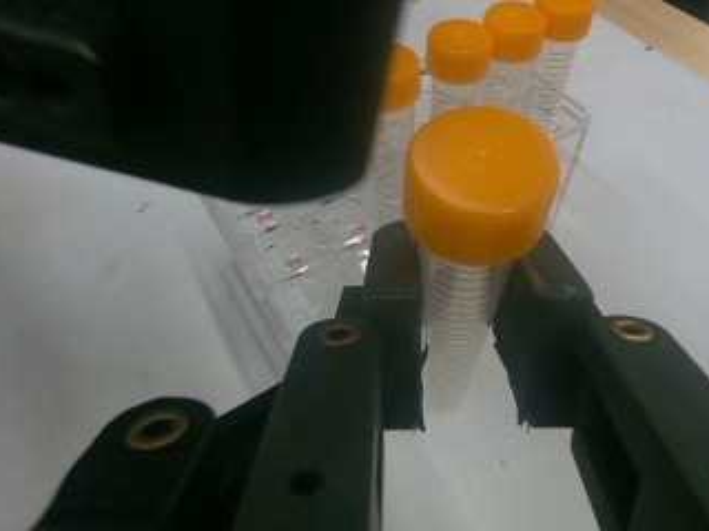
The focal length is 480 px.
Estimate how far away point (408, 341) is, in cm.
7.7
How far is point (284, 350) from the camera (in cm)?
21.9
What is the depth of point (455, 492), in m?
0.185
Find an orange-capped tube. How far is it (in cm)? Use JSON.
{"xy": [484, 167], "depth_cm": 6.1}
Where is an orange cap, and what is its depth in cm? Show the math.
Location: (457, 38)
Edge pixels: (428, 51), (490, 51)
Span in the image = 490 − 428 = 62 px
True span ≈ 1.9 cm
Distance from the camera = focal length × true span ÷ span in the image = 480 × 1.9 ÷ 62 = 14.7 cm
